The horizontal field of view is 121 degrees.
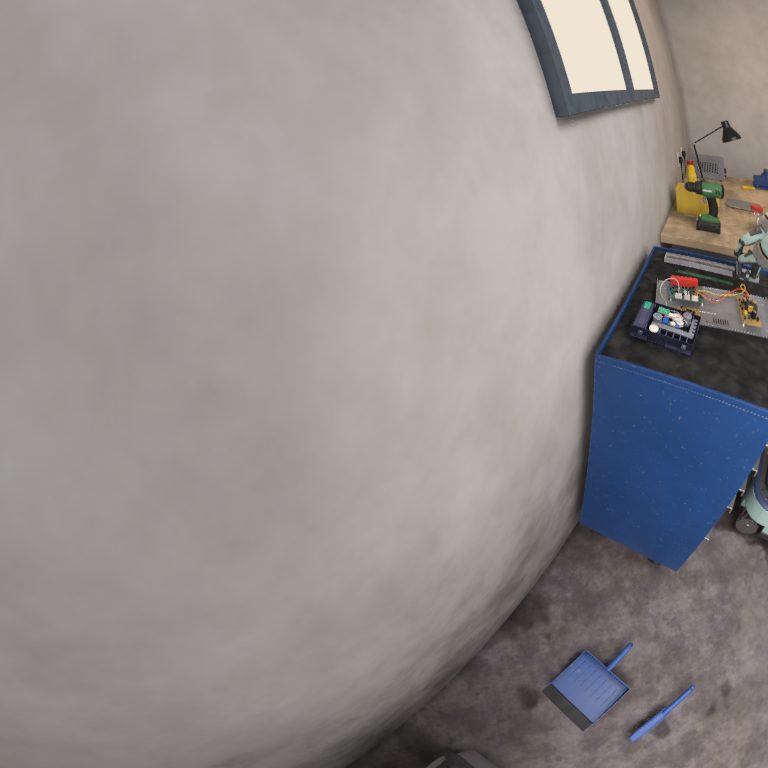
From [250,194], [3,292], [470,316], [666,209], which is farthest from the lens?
[666,209]

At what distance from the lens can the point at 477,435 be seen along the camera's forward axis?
0.54 meters

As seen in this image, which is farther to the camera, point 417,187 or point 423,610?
point 423,610

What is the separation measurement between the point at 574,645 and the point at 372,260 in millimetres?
1443

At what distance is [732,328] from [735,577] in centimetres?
106.5

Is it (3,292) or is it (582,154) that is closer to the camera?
(3,292)

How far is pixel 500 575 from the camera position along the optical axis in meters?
0.87

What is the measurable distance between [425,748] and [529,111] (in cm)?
179.5

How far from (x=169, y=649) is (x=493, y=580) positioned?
80.4 cm

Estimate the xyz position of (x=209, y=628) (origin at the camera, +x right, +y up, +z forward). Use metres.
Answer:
(-0.203, -0.285, 0.325)

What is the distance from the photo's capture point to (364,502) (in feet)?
1.39

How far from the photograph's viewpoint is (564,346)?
67.5cm

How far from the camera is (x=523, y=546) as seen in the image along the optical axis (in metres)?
0.91

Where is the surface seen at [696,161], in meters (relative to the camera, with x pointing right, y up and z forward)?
(2.058, 1.465, 1.447)

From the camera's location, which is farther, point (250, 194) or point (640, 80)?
point (640, 80)

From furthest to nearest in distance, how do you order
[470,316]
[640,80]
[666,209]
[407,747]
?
[666,209] → [407,747] → [640,80] → [470,316]

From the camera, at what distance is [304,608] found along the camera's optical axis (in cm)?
41.5

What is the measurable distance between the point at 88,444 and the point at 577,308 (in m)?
0.81

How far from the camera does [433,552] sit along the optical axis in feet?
1.89

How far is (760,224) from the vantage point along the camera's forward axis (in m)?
0.50

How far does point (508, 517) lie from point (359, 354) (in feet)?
1.94

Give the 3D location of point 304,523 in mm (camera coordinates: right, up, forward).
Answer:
(-87, -153, 374)

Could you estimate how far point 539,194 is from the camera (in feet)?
1.58
